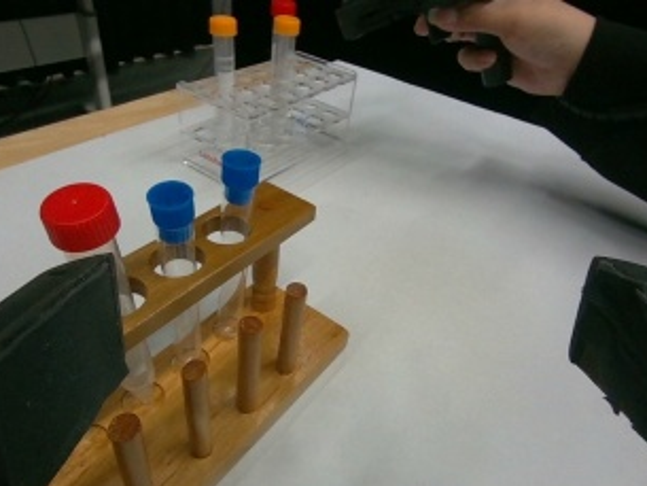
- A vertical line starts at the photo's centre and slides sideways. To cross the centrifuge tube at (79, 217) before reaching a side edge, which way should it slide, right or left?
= left
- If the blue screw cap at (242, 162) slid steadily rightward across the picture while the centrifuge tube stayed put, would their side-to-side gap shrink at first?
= no
